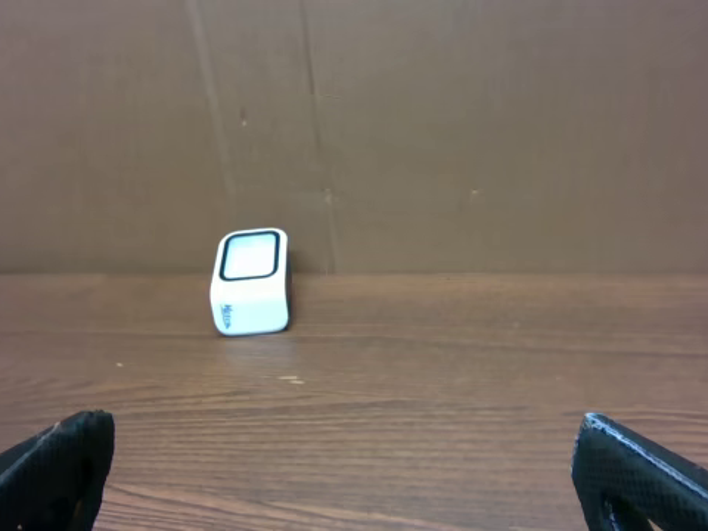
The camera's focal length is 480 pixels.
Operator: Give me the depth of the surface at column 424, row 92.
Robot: Roughly 22.6 inches
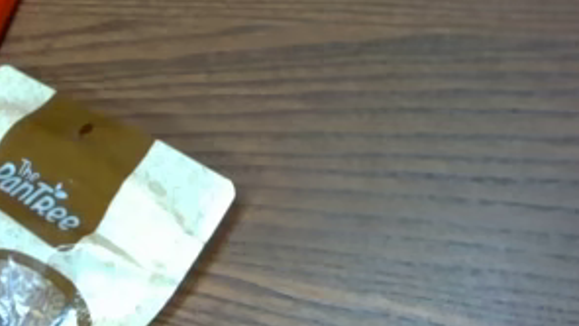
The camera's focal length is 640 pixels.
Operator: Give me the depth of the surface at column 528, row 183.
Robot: Roughly 10.5 inches
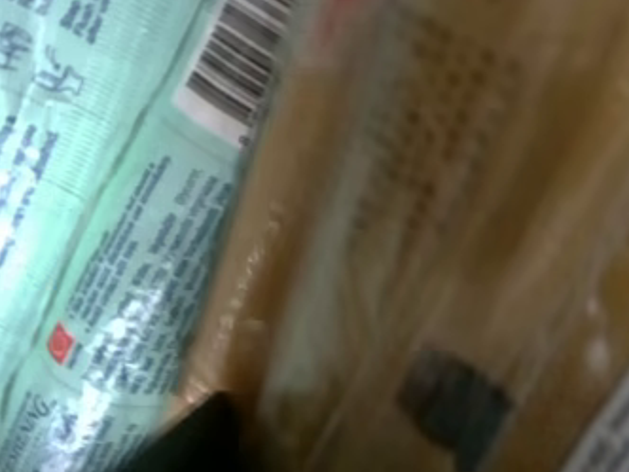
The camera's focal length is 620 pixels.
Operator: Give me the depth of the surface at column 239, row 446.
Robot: Roughly 3.6 inches
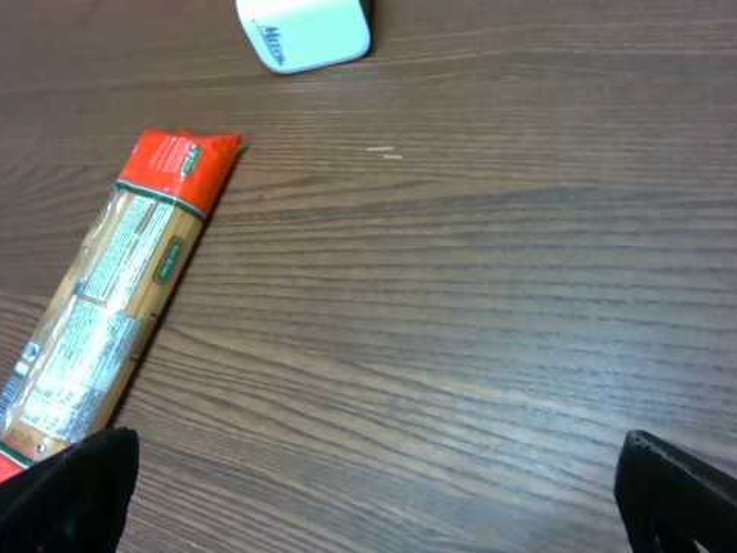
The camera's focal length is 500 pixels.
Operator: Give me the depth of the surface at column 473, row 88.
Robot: Roughly 13.1 inches
